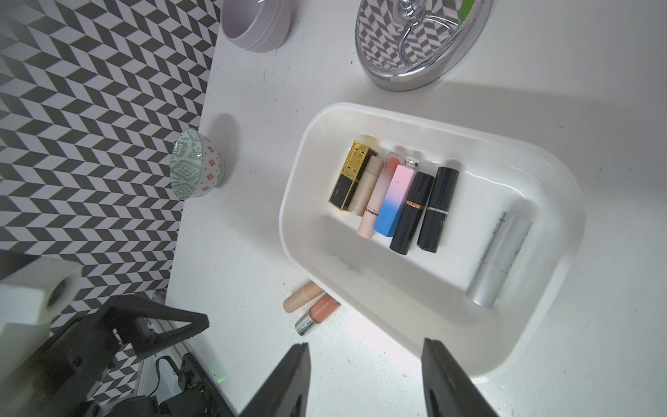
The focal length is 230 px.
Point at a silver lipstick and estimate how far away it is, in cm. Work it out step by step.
Position in the image: (499, 258)
Edge pixels: (477, 303), (518, 216)
Span in the image = √((518 - 477)² + (303 - 216)²) = 96 px
Physical span ≈ 7.6 cm
Distance from the camera = focal length × physical span / span in the image = 230 × 7.6 / 96 = 18.2 cm
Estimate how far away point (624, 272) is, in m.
0.171
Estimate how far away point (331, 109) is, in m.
0.237
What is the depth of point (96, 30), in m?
0.390
